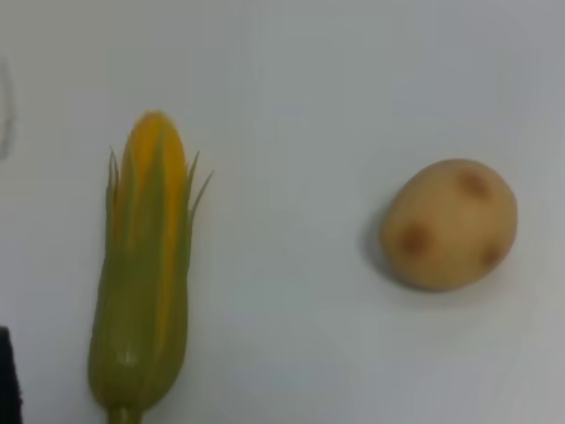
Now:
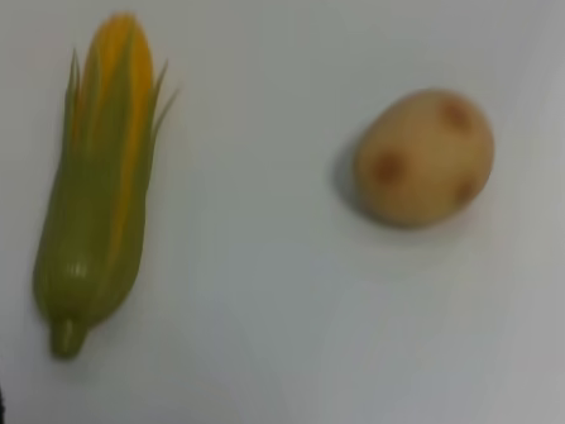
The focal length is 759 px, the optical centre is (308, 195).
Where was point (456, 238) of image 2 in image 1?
[487, 299]
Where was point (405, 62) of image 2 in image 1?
[423, 129]
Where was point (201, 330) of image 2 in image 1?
[248, 408]
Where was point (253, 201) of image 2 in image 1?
[288, 277]
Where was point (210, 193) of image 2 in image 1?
[247, 271]
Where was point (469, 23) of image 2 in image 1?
[483, 86]
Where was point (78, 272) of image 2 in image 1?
[129, 361]
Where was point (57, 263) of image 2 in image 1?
[109, 355]
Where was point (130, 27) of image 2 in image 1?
[163, 121]
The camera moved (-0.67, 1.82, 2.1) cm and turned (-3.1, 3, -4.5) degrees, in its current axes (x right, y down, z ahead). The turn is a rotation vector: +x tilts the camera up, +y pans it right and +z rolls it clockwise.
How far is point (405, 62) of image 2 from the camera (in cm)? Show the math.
Same point in image 1: (423, 129)
Lens distortion: small
With the camera's turn undone = (423, 129) rotated by (3.1, -3, 4.5) degrees = (390, 96)
Shift in y = 96 − 62 = 34 px
Pixels from centre = 96 − 195 = -99 px
Depth = (focal length × move down − pixels from centre × move ahead) / shift = (759 × 1.82 − (-99) × 2.1) / 34 = (1381.38 − (-207.9)) / 34 = 1589.28 / 34 = 46.7 cm
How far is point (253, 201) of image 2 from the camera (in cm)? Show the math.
Same point in image 1: (288, 277)
Lens distortion: small
With the camera's turn undone = (288, 277) rotated by (3.1, -3, 4.5) degrees = (244, 232)
Shift in y = 232 − 201 = 31 px
Pixels from centre = 232 − 195 = 37 px
Depth = (focal length × move down − pixels from centre × move ahead) / shift = (759 × 1.82 − 37 × 2.1) / 31 = (1381.38 − 77.7) / 31 = 1303.68 / 31 = 42.1 cm
